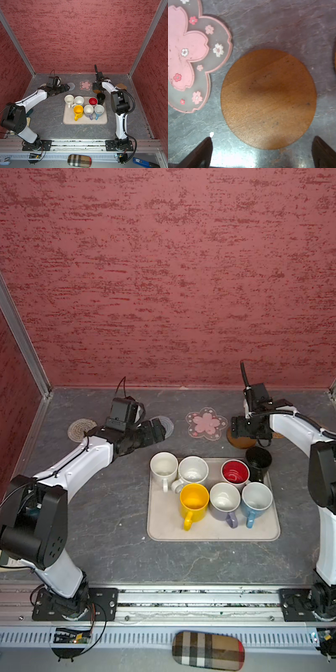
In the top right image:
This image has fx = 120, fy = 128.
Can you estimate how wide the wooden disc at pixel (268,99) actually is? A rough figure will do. 0.11m.
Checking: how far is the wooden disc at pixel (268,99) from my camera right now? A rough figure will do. 0.13m.
